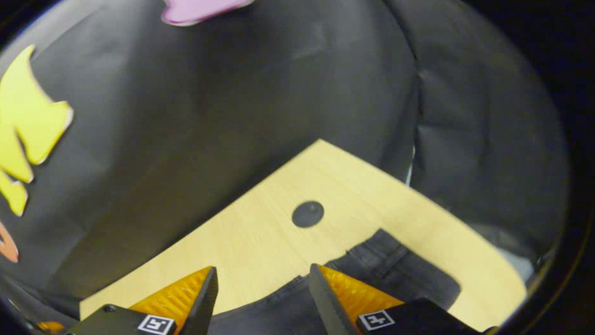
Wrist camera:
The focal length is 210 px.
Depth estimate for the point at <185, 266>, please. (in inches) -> Roughly 12.2 in.
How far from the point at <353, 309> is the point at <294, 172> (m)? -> Roughly 0.342 m in a straight line.
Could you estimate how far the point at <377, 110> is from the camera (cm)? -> It's about 47.6 cm away.
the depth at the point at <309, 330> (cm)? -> 16.2 cm, roughly.
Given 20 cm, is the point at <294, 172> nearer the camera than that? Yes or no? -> No.
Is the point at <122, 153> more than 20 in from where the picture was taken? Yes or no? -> No.
